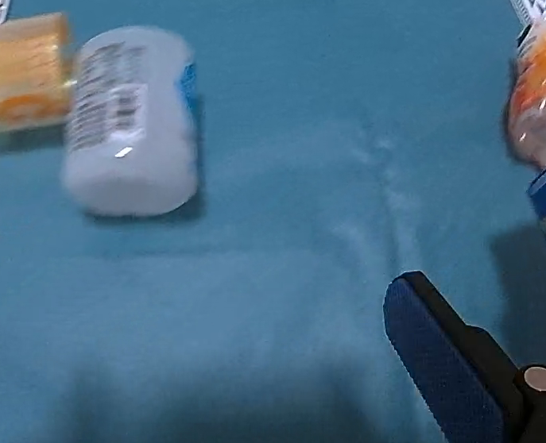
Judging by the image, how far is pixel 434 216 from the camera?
26.0 centimetres

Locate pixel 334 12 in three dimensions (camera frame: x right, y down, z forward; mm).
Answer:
(45, -137, 305)

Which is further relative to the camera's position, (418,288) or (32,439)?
(32,439)

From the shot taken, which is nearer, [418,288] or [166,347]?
[418,288]

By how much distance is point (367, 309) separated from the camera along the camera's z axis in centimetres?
23.6

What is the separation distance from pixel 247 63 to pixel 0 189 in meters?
0.159

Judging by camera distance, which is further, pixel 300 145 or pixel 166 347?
pixel 300 145

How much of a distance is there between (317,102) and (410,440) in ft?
0.619

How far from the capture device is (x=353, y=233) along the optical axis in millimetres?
250

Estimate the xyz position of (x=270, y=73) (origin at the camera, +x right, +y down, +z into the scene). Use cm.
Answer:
(0.0, -8.6, 28.0)

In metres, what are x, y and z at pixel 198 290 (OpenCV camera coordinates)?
(-0.034, 0.033, 0.228)

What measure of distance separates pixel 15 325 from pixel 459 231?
0.761 ft

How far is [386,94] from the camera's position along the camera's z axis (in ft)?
0.936

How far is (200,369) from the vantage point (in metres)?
0.215

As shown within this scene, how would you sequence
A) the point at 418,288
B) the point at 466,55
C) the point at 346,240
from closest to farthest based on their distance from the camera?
the point at 418,288 → the point at 346,240 → the point at 466,55

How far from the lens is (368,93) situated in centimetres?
28.3

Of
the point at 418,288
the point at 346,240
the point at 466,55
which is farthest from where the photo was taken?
the point at 466,55

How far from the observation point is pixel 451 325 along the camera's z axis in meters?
0.096

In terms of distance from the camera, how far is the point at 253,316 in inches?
8.96

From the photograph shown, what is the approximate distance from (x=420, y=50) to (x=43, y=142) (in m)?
0.242

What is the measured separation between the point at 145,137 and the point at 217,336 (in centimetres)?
9.6

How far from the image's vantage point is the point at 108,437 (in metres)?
0.196

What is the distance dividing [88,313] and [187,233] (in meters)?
0.061
